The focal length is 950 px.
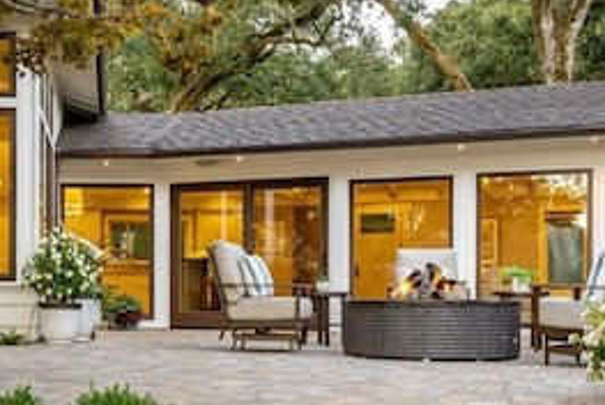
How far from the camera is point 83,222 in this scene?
13.3 meters

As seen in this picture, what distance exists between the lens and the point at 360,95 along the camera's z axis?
23.1m

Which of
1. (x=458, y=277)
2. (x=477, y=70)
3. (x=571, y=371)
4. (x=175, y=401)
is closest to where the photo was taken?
(x=175, y=401)

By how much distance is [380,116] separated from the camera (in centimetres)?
1313

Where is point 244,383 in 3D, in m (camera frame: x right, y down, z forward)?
(-0.40, 1.23, 6.50)

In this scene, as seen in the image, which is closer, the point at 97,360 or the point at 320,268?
the point at 97,360

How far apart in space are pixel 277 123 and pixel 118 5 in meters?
6.53

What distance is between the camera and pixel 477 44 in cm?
2044

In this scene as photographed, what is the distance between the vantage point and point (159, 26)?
6728 mm

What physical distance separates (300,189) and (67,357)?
17.7 ft

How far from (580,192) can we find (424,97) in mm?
3320

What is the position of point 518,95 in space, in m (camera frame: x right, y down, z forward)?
(2.89, -1.46, 13.40)

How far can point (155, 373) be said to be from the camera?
7.03 m

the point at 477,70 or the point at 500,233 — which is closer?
the point at 500,233

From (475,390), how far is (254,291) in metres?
3.88

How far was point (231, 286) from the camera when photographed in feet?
31.2

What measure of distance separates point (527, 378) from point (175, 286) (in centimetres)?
690

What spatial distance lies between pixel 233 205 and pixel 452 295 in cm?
429

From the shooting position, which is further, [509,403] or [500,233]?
[500,233]

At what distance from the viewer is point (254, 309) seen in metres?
9.43

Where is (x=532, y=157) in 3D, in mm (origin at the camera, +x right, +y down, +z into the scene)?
(2729, -548, 11936)

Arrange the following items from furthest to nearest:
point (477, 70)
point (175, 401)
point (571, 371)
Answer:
point (477, 70) → point (571, 371) → point (175, 401)

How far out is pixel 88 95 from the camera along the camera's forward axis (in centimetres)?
1280
